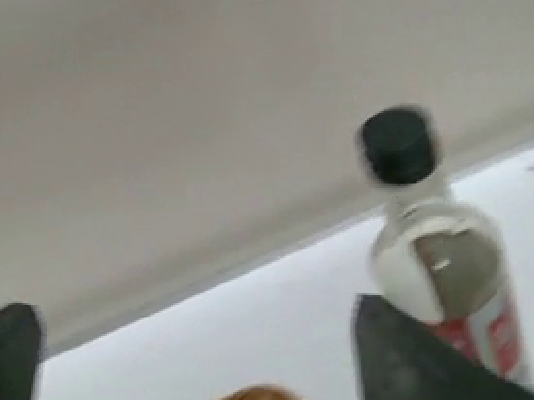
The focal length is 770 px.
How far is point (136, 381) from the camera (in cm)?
62.0
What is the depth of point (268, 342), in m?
0.595
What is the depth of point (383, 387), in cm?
12.4
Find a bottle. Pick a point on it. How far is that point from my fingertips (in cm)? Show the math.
Where the fingertips would meet: at (195, 317), depth ≈ 14.9 cm
Bottle: at (439, 261), depth ≈ 35.7 cm
Forward = object depth - fingertip depth = 35.7 - 14.9 = 20.8 cm
Right of the fingertips ≈ 10.7 cm
Down from the fingertips ≈ 0.1 cm
Distance = √(forward² + right² + down²) = √(20.8² + 10.7² + 0.1²) = 23.4 cm
